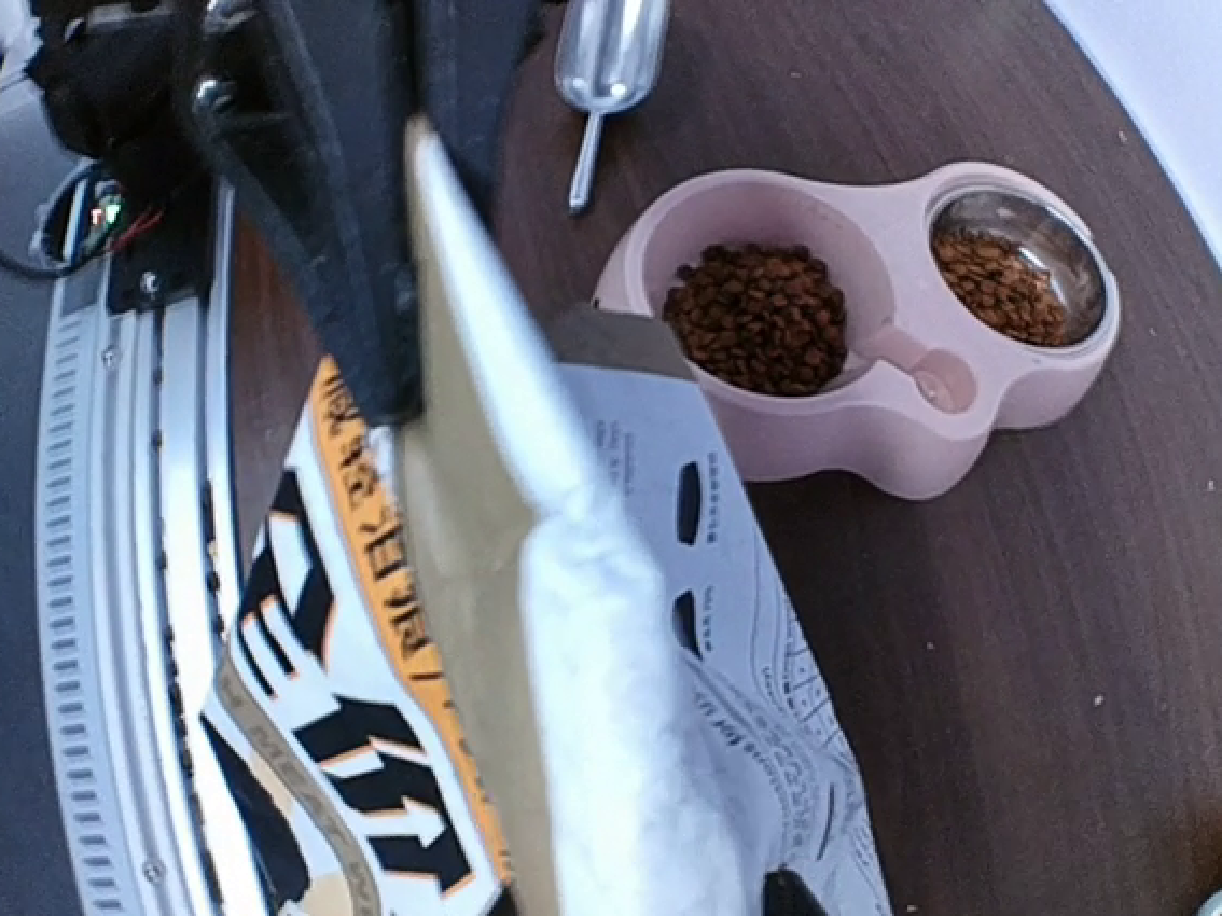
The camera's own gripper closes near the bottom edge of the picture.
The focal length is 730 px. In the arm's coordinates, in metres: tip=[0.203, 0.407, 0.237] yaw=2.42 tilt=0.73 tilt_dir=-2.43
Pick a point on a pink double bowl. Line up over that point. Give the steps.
Pink double bowl: at (929, 378)
Spot straight below the gripper: (653, 903)
Error right in the picture: about 0.157 m
Error up in the picture: about 0.181 m
Picture right, in the arm's axes = (cos(yaw), sin(yaw)) = (cos(2.42), sin(2.42)) = (-0.751, 0.661)
Picture up, in the arm's axes = (-sin(yaw), cos(yaw)) = (-0.661, -0.751)
Move = error right * picture right + error up * picture up = 0.157 * (-0.751, 0.661) + 0.181 * (-0.661, -0.751) = (-0.238, -0.032) m
New position = tip + move = (0.203, 0.407) + (-0.238, -0.032) = (-0.035, 0.375) m
Distance to move = sqrt((-0.238)^2 + (-0.032)^2) = 0.240 m
Already lined up (within 0.02 m)? 0.240 >= 0.02, so no
